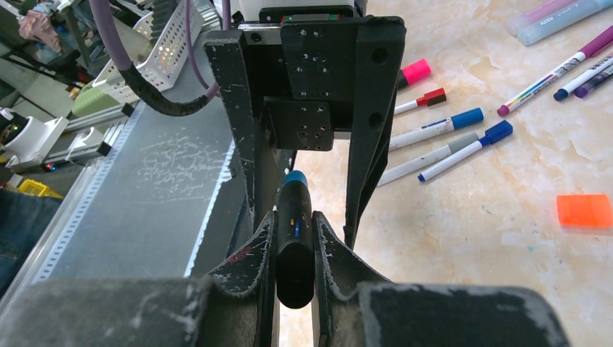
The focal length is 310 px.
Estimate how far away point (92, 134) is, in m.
0.770
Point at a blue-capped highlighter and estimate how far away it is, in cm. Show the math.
Position in the image: (501, 130)
Opposite edges: (418, 179), (510, 125)
Size in the image = sqrt((510 - 418)**2 + (179 - 125)**2) = 107 px
Real size ~ 10.5 cm
Depth = focal length * real size / size in the image = 310 * 10.5 / 107 = 30.4 cm
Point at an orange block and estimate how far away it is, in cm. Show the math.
Position in the image: (584, 210)
Opposite edges: (584, 194), (585, 226)
Size in the image = sqrt((585 - 584)**2 + (226 - 194)**2) = 32 px
Real size ~ 2.6 cm
Depth = focal length * real size / size in the image = 310 * 2.6 / 32 = 25.2 cm
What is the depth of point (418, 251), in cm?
30.1
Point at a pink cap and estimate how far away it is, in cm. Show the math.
Position in the image: (416, 71)
Opposite edges: (405, 77), (428, 65)
Size in the image = sqrt((428 - 405)**2 + (77 - 65)**2) = 26 px
Real size ~ 3.3 cm
Depth = focal length * real size / size in the image = 310 * 3.3 / 26 = 39.3 cm
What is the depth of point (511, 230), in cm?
27.4
